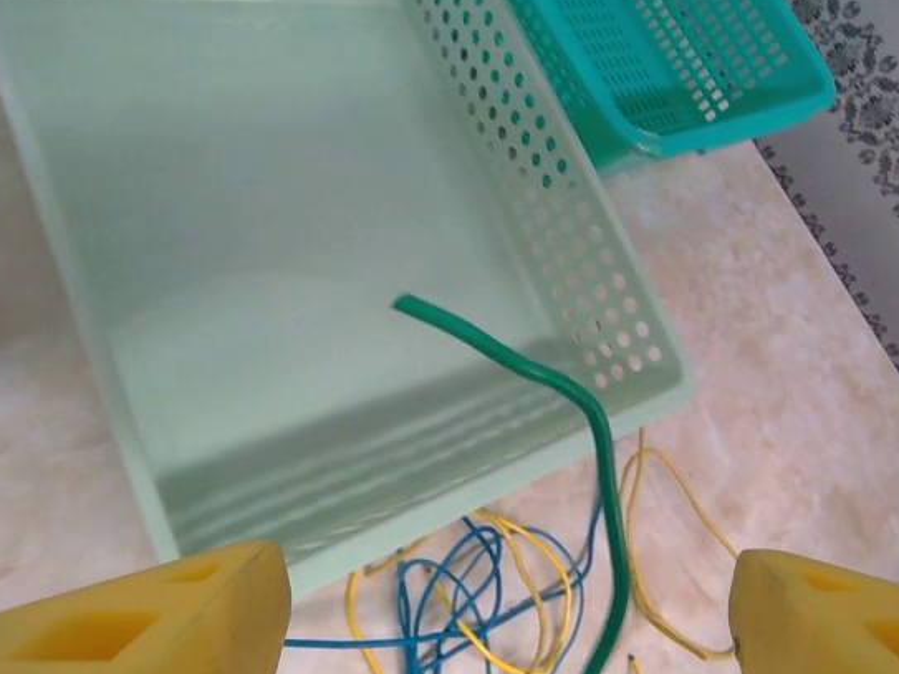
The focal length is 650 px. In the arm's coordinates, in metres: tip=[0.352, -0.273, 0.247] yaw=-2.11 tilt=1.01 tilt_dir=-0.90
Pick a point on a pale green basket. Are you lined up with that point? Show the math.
Pale green basket: at (235, 267)
Going straight down, the gripper lands at: (246, 632)
Offset right in the image ≈ -0.035 m
Offset up in the image ≈ 0.167 m
Image right, in the arm's axes = (cos(yaw), sin(yaw)) = (cos(-2.11), sin(-2.11)) = (-0.513, -0.858)
Image up, in the arm's axes = (-sin(yaw), cos(yaw)) = (0.858, -0.513)
Move = offset right * image right + offset up * image up = -0.035 * (-0.513, -0.858) + 0.167 * (0.858, -0.513) = (0.161, -0.056) m
Target = tip + move = (0.352, -0.273) + (0.161, -0.056) = (0.513, -0.329) m
Distance to move = sqrt(0.161^2 + (-0.056)^2) = 0.170 m
Lined up (within 0.02 m)? 0.170 >= 0.02, so no
